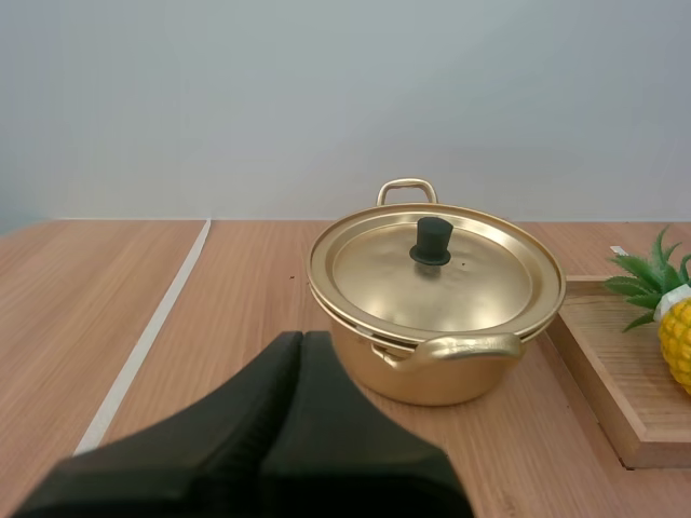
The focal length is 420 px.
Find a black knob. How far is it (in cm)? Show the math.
Position in the image: (430, 250)
Edges: (429, 265), (434, 217)
Apparent size = √((434 − 429)² + (265 − 217)²) = 48 px
Actual size ≈ 3.2 cm
Depth = focal length × actual size ÷ apparent size = 420 × 3.2 ÷ 48 = 28.0 cm
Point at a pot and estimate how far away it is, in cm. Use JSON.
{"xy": [435, 291], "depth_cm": 26.1}
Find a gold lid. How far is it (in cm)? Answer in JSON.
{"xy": [500, 283], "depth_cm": 27.1}
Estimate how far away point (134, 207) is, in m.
0.49
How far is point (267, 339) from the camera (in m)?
0.33
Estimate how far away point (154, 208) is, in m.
0.49
